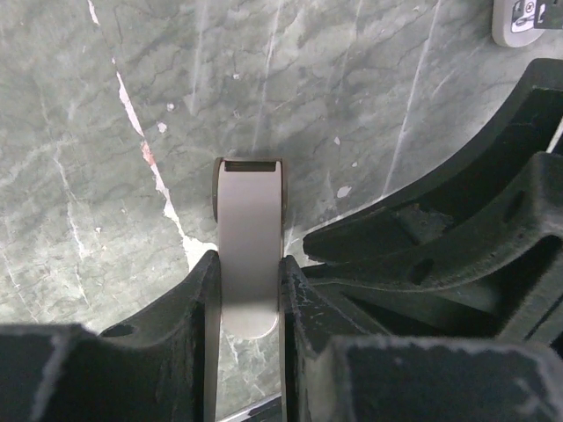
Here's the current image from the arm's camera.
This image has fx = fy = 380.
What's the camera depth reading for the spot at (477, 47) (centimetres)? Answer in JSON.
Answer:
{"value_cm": 19.0}
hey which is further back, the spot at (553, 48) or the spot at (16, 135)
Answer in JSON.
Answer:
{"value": "spot at (553, 48)"}
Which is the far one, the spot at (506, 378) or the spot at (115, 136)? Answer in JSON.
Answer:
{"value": "spot at (115, 136)"}
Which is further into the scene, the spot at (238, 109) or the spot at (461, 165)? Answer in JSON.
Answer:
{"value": "spot at (238, 109)"}
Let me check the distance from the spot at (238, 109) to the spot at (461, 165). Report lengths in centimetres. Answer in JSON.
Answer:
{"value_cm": 8.9}
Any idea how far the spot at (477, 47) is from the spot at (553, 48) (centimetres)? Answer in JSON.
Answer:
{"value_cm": 5.4}
